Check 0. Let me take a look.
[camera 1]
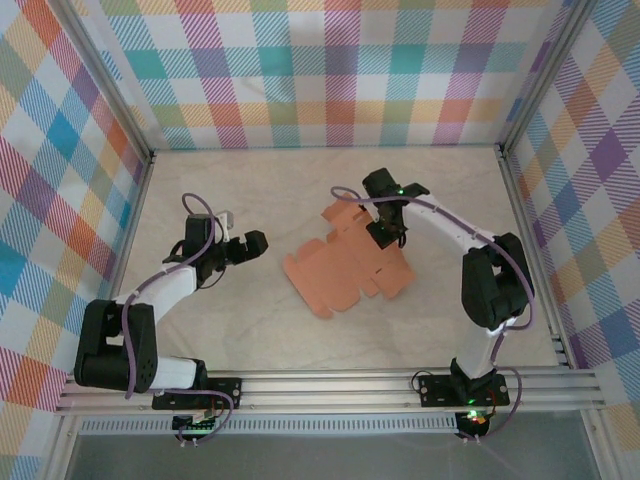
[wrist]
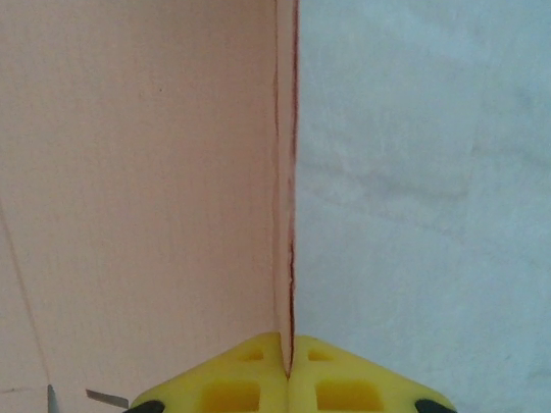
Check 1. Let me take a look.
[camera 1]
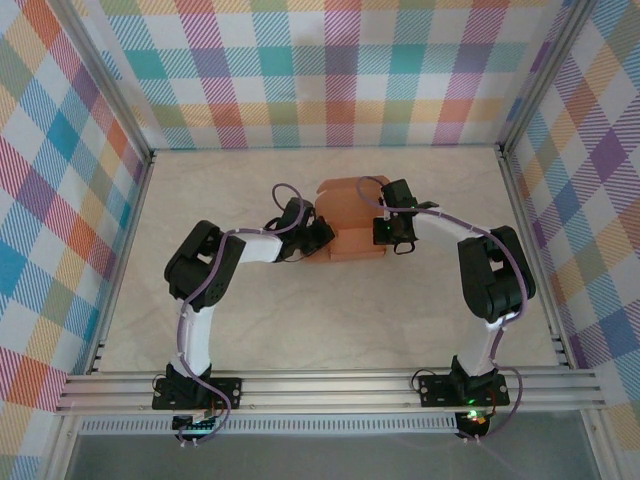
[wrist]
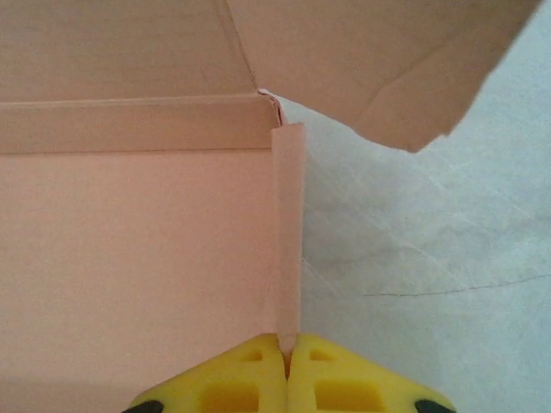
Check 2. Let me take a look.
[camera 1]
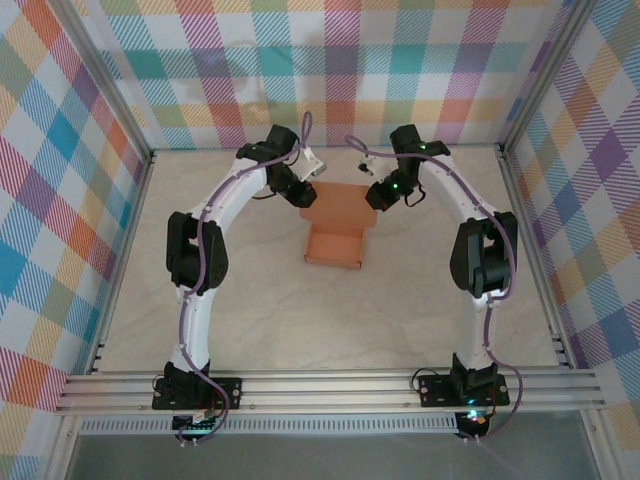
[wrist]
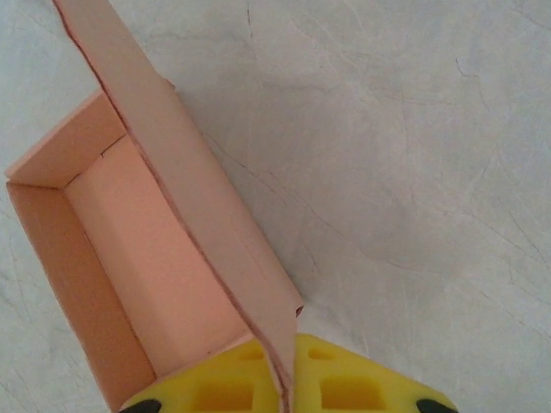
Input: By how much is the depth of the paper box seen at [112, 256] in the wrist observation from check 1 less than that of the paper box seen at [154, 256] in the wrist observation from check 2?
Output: 113 millimetres.
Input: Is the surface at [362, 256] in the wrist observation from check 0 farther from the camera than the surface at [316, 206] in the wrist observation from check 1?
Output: Yes.
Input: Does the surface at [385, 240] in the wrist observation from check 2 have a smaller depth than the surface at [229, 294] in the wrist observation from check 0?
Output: No.
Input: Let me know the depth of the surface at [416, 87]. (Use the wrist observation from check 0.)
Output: 177 millimetres.
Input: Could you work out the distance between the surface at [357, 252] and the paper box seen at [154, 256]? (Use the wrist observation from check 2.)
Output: 119 millimetres.
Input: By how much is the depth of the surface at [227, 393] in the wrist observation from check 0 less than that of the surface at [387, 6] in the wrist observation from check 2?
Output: 144 millimetres.
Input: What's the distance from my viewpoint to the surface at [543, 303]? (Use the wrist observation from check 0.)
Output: 216 millimetres.
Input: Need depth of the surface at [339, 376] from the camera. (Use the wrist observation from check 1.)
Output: 71 millimetres.
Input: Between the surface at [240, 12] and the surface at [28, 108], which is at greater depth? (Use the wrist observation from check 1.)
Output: The surface at [28, 108].
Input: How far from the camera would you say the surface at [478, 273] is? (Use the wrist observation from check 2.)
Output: 200 millimetres.
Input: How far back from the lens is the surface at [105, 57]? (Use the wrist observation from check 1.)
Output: 74 millimetres.
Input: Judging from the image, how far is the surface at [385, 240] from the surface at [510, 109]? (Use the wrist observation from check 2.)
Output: 91 millimetres.
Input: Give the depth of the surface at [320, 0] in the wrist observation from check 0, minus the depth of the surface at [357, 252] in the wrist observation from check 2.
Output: -54 millimetres.
